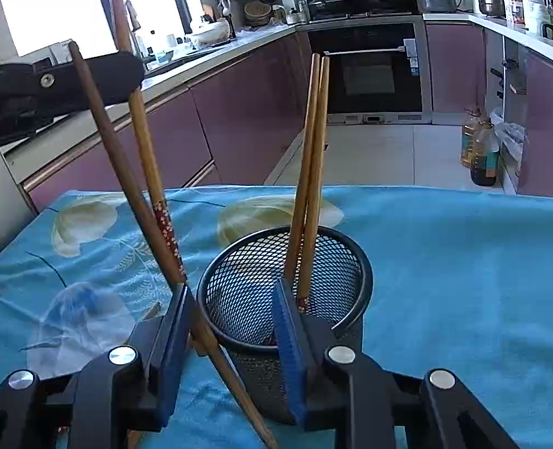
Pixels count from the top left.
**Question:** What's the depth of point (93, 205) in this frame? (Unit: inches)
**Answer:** 18.5 inches

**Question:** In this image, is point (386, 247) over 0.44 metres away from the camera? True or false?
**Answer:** false

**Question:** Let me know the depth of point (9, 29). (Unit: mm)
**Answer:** 852 millimetres

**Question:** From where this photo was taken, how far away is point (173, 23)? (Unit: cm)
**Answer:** 199.0 centimetres

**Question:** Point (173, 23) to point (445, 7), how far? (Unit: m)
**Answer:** 1.900 metres

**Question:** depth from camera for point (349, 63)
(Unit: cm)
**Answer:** 213.7 centimetres

